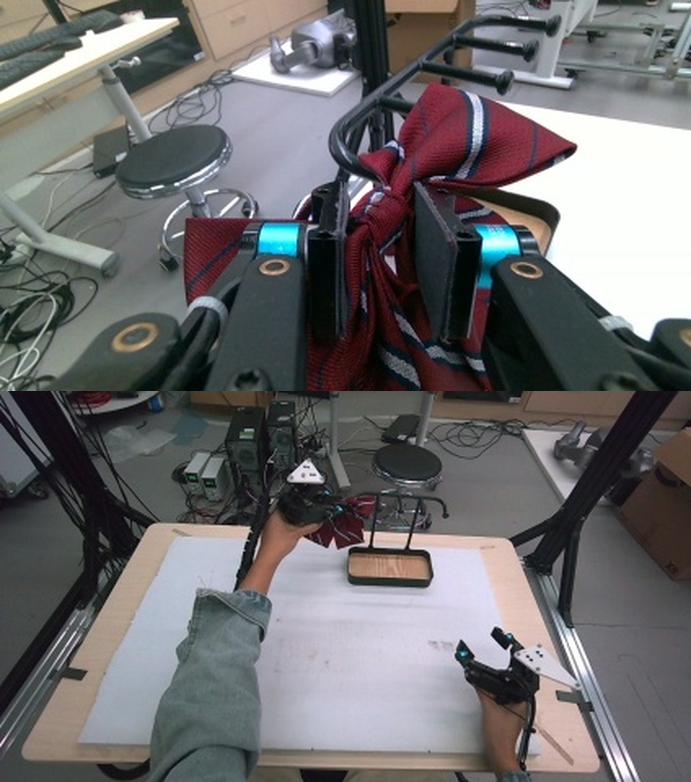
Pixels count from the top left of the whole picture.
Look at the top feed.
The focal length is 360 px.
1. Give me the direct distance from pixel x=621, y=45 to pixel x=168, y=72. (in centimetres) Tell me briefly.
Taking depth into account, pixel x=621, y=45 and pixel x=168, y=72 are 269.4 cm apart.
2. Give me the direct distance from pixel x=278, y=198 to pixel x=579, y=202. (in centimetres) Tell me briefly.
Taking depth into account, pixel x=278, y=198 and pixel x=579, y=202 are 119.6 cm apart.
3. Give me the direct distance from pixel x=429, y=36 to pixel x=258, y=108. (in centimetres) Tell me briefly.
Taking depth into account, pixel x=429, y=36 and pixel x=258, y=108 are 101.6 cm apart.
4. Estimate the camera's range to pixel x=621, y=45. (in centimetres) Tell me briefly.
Measured from the camera, pixel x=621, y=45 is 194.3 cm away.
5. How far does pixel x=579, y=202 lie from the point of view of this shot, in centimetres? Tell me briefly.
Pixel x=579, y=202 has a depth from the camera of 35.6 cm.
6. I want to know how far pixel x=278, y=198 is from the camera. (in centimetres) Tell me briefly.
The distance from the camera to pixel x=278, y=198 is 143.7 cm.
